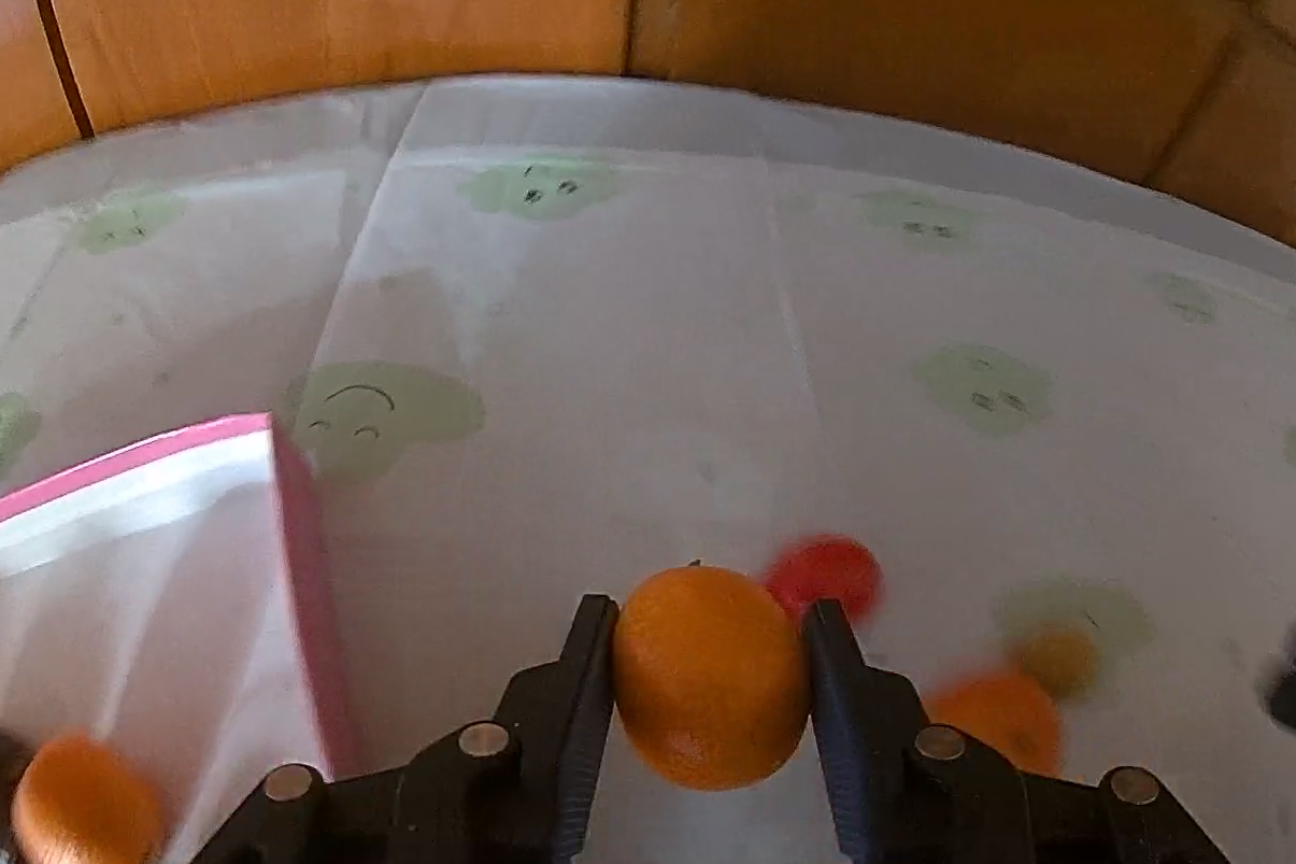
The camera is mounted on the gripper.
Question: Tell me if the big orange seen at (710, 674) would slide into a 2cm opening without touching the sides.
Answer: no

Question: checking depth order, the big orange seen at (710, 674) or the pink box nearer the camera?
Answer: the big orange

